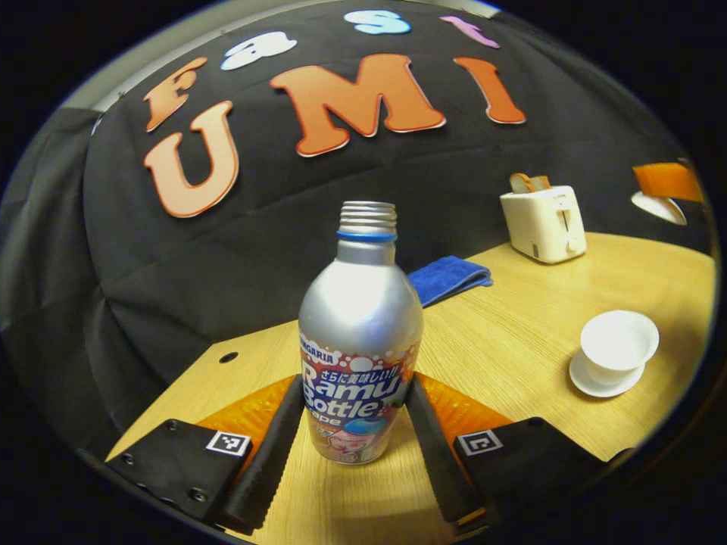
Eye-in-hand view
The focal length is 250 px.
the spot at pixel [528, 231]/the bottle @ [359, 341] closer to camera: The bottle @ [359, 341].
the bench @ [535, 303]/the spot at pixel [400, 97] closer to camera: The bench @ [535, 303].
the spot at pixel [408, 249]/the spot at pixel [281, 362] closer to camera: The spot at pixel [281, 362].
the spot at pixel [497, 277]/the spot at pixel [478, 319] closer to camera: The spot at pixel [478, 319].
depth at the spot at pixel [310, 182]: 45.8 cm.
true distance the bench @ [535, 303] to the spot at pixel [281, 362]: 42.8 cm.
